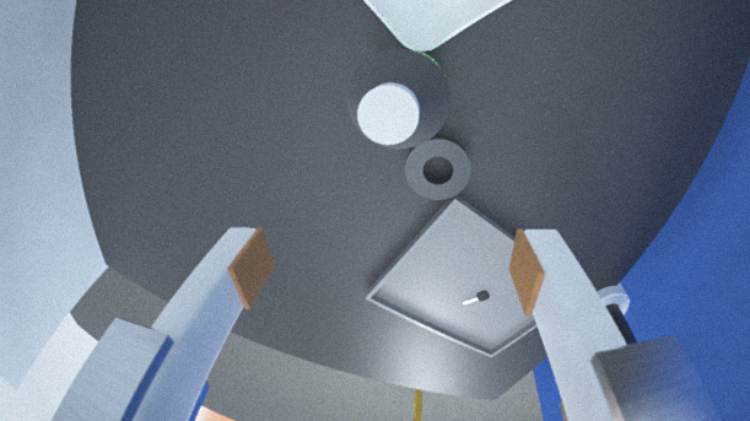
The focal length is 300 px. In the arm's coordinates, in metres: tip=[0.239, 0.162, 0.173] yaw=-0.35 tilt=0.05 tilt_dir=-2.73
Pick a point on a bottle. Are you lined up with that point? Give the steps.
Bottle: pixel (395, 104)
Going straight down, the gripper lands at: (408, 142)
Gap right in the image ~ -0.003 m
Gap up in the image ~ 0.032 m
Image right, in the arm's axes = (cos(yaw), sin(yaw)) = (cos(-0.35), sin(-0.35)) = (0.939, -0.343)
Image up, in the arm's axes = (-sin(yaw), cos(yaw)) = (0.343, 0.939)
Move = gap right * image right + gap up * image up = -0.003 * (0.939, -0.343) + 0.032 * (0.343, 0.939) = (0.008, 0.031) m
Goal = tip + move = (0.239, 0.162) + (0.008, 0.031) = (0.247, 0.193) m
Distance to move = sqrt(0.008**2 + 0.031**2) = 0.032 m
Lined up (within 0.02 m)? 0.032 >= 0.02, so no
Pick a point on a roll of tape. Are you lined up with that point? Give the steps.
Roll of tape: pixel (442, 183)
Going straight down, the gripper lands at: (408, 142)
Gap right in the image ~ 0.029 m
Gap up in the image ~ -0.078 m
Image right, in the arm's axes = (cos(yaw), sin(yaw)) = (cos(-0.35), sin(-0.35)) = (0.939, -0.343)
Image up, in the arm's axes = (-sin(yaw), cos(yaw)) = (0.343, 0.939)
Move = gap right * image right + gap up * image up = 0.029 * (0.939, -0.343) + (-0.078) * (0.343, 0.939) = (0.000, -0.083) m
Goal = tip + move = (0.239, 0.162) + (0.000, -0.083) = (0.239, 0.079) m
Distance to move = sqrt(0.000**2 + (-0.083)**2) = 0.083 m
Lined up (within 0.02 m)? 0.083 >= 0.02, so no
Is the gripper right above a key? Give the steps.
Key: pixel (479, 296)
Going straight down, the gripper lands at: (408, 142)
Gap right in the image ~ 0.093 m
Gap up in the image ~ -0.258 m
Image right, in the arm's axes = (cos(yaw), sin(yaw)) = (cos(-0.35), sin(-0.35)) = (0.939, -0.343)
Image up, in the arm's axes = (-sin(yaw), cos(yaw)) = (0.343, 0.939)
Move = gap right * image right + gap up * image up = 0.093 * (0.939, -0.343) + (-0.258) * (0.343, 0.939) = (-0.001, -0.274) m
Goal = tip + move = (0.239, 0.162) + (-0.001, -0.274) = (0.238, -0.112) m
Distance to move = sqrt((-0.001)**2 + (-0.274)**2) = 0.274 m
Lined up (within 0.02 m)? 0.274 >= 0.02, so no
